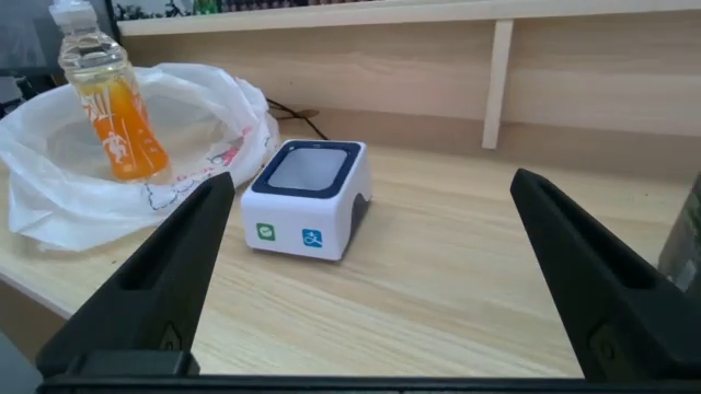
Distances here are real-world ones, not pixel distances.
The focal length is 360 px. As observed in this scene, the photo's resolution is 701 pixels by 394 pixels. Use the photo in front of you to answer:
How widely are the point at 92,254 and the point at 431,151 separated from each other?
16.00 inches

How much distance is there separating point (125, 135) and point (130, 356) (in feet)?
1.49

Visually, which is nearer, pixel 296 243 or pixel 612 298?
pixel 612 298

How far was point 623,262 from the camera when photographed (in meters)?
0.08

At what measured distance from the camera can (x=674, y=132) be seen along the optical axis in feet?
1.44

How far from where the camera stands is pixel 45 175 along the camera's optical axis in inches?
15.69

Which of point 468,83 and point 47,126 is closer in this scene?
point 47,126

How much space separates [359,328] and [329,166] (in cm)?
14.9

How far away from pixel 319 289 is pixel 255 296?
0.05m

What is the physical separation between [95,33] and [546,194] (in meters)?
0.48

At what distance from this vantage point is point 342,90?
64.2 cm

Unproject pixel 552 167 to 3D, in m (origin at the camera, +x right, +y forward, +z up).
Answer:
(0.235, 0.411, 0.037)

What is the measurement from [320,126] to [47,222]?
0.38m

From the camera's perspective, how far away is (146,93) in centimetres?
49.8

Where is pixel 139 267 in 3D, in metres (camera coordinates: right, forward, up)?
(-0.047, 0.080, -0.015)

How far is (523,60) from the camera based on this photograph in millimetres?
474

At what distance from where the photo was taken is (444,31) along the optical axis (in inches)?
19.85

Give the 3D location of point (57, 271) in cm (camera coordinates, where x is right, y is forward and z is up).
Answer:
(-28.5, 34.5, -7.0)

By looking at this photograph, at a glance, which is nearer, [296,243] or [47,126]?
[296,243]

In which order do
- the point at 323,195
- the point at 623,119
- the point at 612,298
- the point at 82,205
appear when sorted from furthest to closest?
the point at 623,119 > the point at 82,205 > the point at 323,195 > the point at 612,298

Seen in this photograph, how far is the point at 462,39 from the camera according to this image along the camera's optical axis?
49.9 cm

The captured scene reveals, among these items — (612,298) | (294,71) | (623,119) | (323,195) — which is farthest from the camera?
(294,71)

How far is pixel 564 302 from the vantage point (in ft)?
0.30
